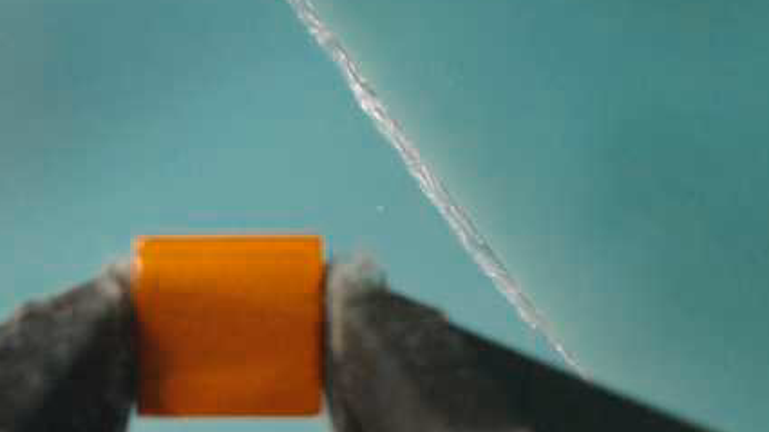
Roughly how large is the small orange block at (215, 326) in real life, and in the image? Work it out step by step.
True size ≈ 2.2 cm
Edge pixels: (140, 326), (322, 326)
Size in pixels = 322 - 140 = 182 px
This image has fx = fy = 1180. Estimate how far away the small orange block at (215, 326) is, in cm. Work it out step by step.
Distance from the camera = focal length * true size / size in pixels = 1180 * 2.2 / 182 = 14.3 cm
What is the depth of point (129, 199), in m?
0.318
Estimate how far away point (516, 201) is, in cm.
31.2
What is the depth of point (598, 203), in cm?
30.5
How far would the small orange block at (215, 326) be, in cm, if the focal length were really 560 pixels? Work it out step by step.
Distance from the camera = focal length * true size / size in pixels = 560 * 2.2 / 182 = 6.8 cm
